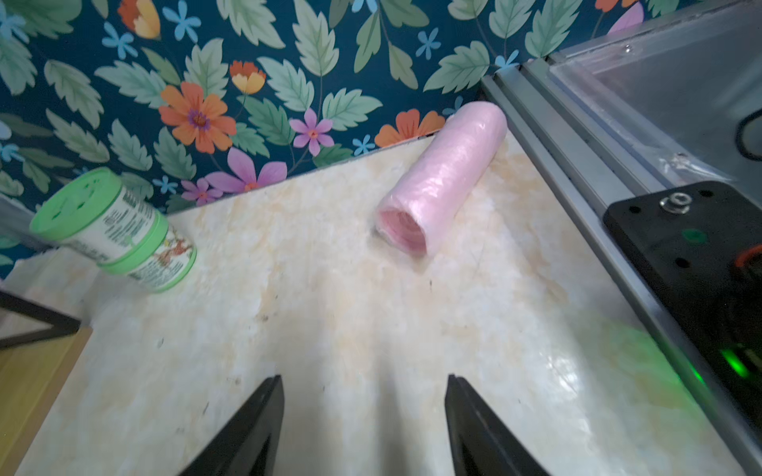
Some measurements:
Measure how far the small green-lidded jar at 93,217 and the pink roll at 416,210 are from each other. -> I get 26 centimeters.
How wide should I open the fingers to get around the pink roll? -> About 5 centimeters, judging by the image.
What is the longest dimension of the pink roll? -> Around 15 centimeters long.
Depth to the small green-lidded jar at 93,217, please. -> I'd say 22 centimeters.
